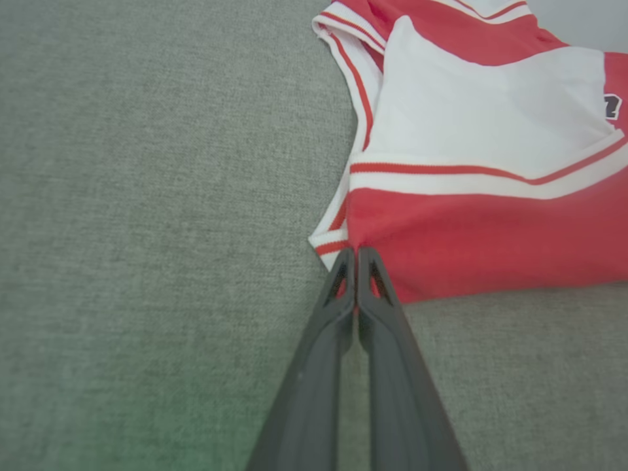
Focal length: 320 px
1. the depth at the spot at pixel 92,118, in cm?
Around 13.2 centimeters.
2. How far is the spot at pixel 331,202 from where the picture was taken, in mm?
It's 127 millimeters away.
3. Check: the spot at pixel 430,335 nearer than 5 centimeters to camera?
No.
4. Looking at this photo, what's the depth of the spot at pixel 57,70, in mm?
Depth: 143 millimeters.
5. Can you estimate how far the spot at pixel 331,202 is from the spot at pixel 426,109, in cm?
Roughly 8.2 centimeters in a straight line.
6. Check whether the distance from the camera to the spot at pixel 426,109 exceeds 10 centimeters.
Yes.
